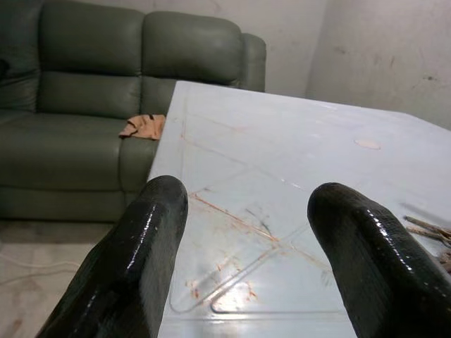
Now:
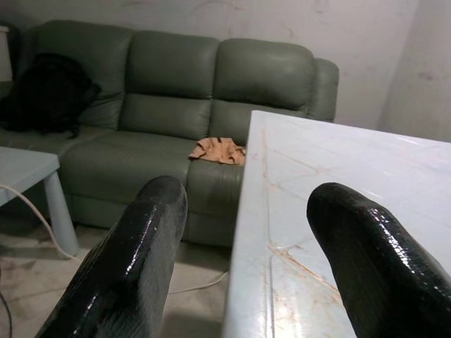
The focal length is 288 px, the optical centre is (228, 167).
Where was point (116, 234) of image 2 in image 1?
on the gripper
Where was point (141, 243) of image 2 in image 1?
on the gripper
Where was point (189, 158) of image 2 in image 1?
[119, 137]
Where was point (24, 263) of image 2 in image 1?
out of view
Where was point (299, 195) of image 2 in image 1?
[214, 150]
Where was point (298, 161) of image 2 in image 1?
[217, 123]
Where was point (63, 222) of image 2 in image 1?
out of view
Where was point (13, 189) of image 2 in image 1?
out of view
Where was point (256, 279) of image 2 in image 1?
hidden
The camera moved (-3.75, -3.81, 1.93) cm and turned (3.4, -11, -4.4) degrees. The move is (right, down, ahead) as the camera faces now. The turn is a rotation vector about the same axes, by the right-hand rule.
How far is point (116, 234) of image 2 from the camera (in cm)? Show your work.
In image 1: it moves with the camera, so can't triangulate
Depth ≈ 6.6 cm
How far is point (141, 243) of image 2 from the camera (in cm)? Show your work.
In image 1: it moves with the camera, so can't triangulate
Depth ≈ 6.3 cm
